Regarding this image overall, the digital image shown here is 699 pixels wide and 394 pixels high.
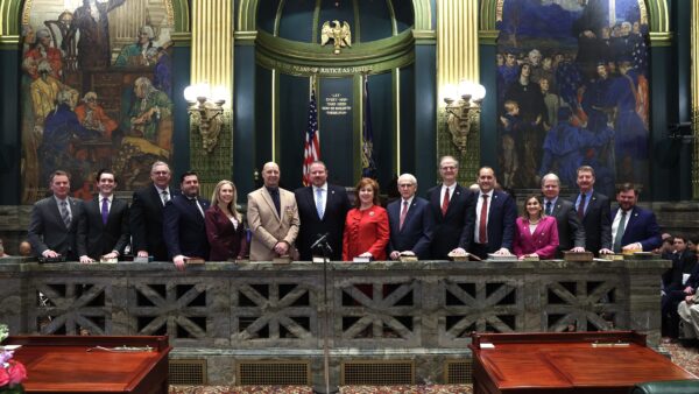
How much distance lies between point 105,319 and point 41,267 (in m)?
0.69

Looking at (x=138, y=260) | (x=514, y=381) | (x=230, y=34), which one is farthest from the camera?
(x=230, y=34)

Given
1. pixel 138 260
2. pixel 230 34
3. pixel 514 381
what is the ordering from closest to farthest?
pixel 514 381 → pixel 138 260 → pixel 230 34

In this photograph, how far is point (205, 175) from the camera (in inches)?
388

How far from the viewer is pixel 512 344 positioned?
3674 millimetres

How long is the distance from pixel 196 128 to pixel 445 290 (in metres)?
5.85

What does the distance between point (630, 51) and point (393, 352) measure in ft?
25.2

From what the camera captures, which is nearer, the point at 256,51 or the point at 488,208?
the point at 488,208

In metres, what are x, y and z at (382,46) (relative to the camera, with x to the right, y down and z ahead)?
(0.59, -2.68, 11.13)

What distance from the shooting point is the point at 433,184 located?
32.8 ft

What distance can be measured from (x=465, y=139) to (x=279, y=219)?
5.00 m

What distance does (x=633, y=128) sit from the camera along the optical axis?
1041 cm

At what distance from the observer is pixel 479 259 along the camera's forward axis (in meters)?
5.41

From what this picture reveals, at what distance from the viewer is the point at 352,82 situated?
1127cm

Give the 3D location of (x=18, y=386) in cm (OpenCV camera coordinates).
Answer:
(-111, 63, 210)

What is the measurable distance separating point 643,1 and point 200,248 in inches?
342

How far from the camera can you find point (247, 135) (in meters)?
10.0

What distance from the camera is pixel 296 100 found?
11.2 m

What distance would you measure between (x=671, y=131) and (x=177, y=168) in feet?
26.2

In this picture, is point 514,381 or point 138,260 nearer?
point 514,381

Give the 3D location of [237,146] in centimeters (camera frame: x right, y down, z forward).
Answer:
(-179, -81, 1000)

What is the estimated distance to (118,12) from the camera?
1027cm
